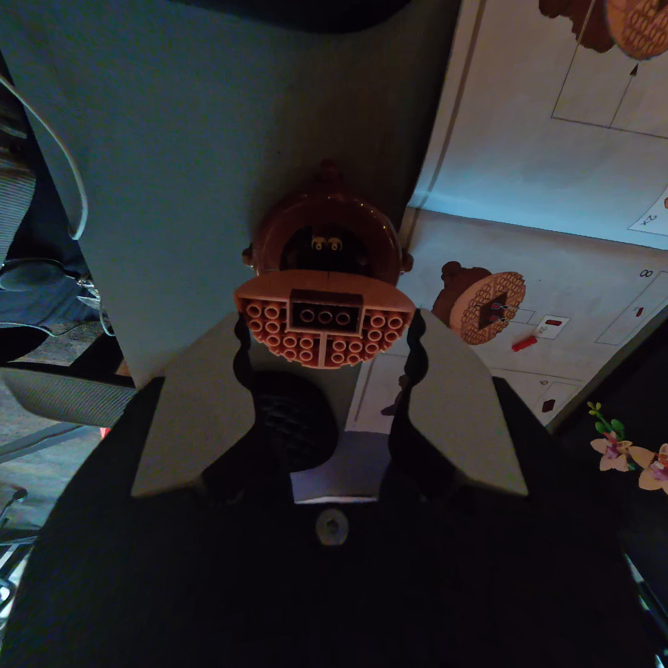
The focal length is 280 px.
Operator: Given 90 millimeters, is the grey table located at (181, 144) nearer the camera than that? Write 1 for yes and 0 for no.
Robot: 0
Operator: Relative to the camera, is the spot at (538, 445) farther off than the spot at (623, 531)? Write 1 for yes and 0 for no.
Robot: 0
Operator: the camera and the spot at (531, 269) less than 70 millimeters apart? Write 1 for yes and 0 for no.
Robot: 0
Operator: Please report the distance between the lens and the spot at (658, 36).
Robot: 109 millimeters
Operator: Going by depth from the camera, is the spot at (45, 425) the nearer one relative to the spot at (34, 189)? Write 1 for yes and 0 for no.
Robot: 0
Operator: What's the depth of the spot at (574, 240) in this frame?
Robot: 157 millimeters
